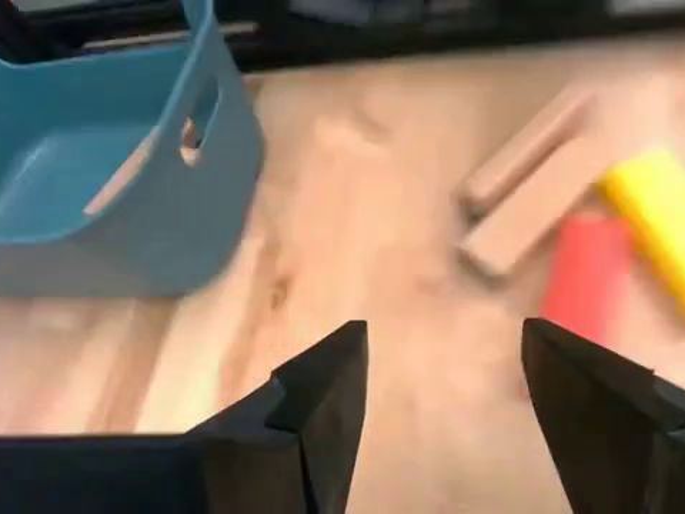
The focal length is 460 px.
[request] Is the red block near x=582, y=274 on the gripper's right or left side?
[reply] Right.
[request] how much do we translate the arm in the plane normal to the approach direction to target the yellow block near x=680, y=234
[meters] A rough figure will do.
[reply] Right 0.10m, up 0.00m.
[request] how much further forward from the fingertips to the yellow block near x=680, y=234
[meters] A rough figure will do.
[reply] Around 0.07m.
